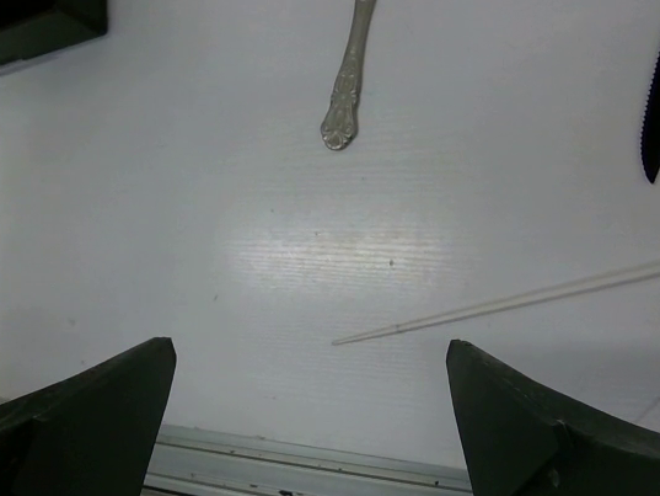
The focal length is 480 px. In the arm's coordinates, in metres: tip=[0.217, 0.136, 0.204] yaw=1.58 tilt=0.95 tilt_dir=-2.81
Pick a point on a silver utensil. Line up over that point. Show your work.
Silver utensil: pixel (338, 127)
Spot straight below the gripper: (435, 320)
Offset right in the picture ≈ -0.069 m
Offset up in the picture ≈ 0.137 m
Picture right, in the arm's axes = (cos(yaw), sin(yaw)) = (cos(1.58), sin(1.58)) = (-0.009, 1.000)
Picture up, in the arm's axes = (-sin(yaw), cos(yaw)) = (-1.000, -0.009)
Move = offset right · picture right + offset up · picture up = -0.069 · (-0.009, 1.000) + 0.137 · (-1.000, -0.009) = (-0.136, -0.070) m
Target = tip + move = (0.217, 0.136) + (-0.136, -0.070) = (0.081, 0.066) m
Length of the move = √((-0.136)² + (-0.070)²) = 0.153 m
Lined up already (within 0.02 m)? 0.153 ≥ 0.02, so no
